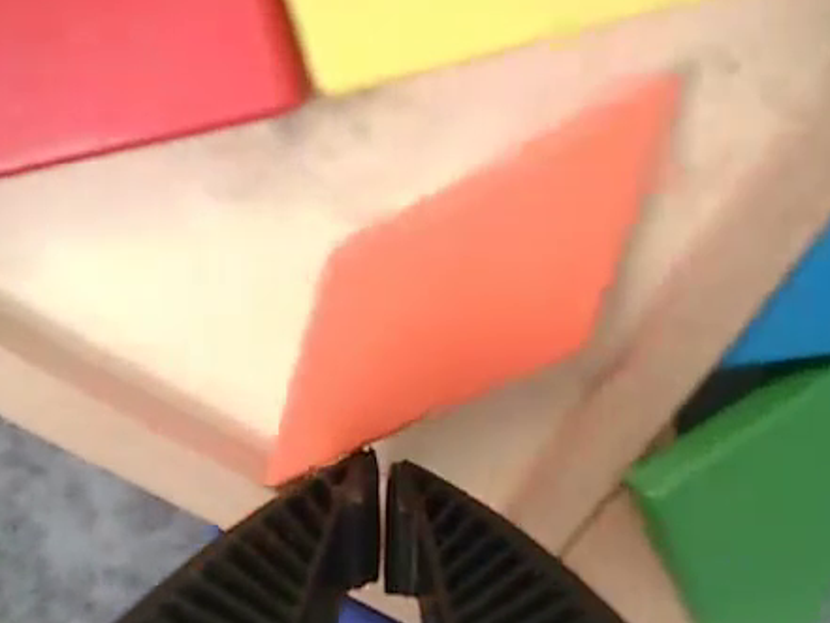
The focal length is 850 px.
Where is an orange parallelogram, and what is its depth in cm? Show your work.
Location: (477, 279)
Opposite edges: (428, 199), (522, 372)
Apparent size = √((522 - 428)² + (372 - 199)²) = 197 px
True size ≈ 2.7 cm
Depth = focal length × true size / apparent size = 850 × 2.7 / 197 = 11.6 cm
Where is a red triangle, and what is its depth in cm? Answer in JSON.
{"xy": [55, 25], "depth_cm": 10.0}
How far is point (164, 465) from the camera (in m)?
0.125
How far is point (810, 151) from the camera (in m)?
0.111
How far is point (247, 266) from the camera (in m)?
0.119
